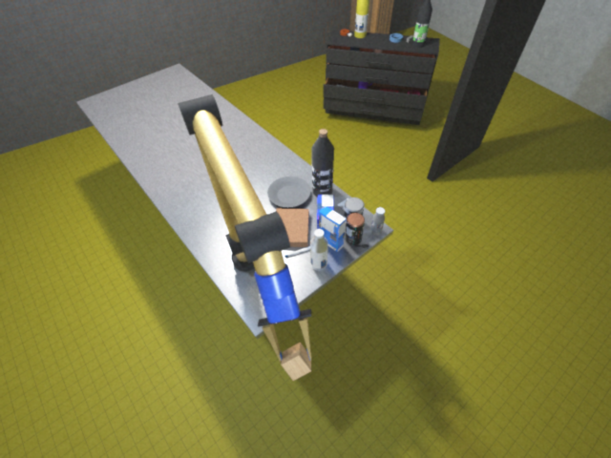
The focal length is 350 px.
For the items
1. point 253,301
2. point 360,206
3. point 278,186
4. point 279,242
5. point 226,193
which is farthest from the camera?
point 278,186

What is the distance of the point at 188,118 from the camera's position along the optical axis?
2.752 ft

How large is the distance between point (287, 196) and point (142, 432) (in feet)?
4.11

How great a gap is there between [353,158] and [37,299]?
7.335ft

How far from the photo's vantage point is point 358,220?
1.25m

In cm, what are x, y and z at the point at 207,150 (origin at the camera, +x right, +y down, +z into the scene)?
(-22.4, -18.0, 79.3)

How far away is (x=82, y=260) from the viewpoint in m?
2.16

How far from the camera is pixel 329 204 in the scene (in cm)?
137.1

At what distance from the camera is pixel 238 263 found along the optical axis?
1258 millimetres

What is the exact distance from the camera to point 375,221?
51.35 inches

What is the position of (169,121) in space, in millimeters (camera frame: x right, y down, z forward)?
(-735, -581, 1875)

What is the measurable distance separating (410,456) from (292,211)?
1160 millimetres

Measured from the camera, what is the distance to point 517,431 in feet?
5.00

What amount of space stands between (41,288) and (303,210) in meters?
1.72

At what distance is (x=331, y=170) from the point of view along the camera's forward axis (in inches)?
54.70

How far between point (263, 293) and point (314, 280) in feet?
1.86

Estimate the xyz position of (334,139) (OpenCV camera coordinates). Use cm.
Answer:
(23.6, -72.4, 281.5)

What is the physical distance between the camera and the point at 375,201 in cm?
238.5

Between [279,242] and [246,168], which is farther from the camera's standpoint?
[246,168]

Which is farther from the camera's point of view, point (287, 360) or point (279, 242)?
point (287, 360)

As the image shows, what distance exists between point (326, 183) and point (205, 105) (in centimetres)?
67.6

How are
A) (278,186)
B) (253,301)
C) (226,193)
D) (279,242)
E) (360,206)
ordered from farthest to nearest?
(278,186), (360,206), (253,301), (226,193), (279,242)
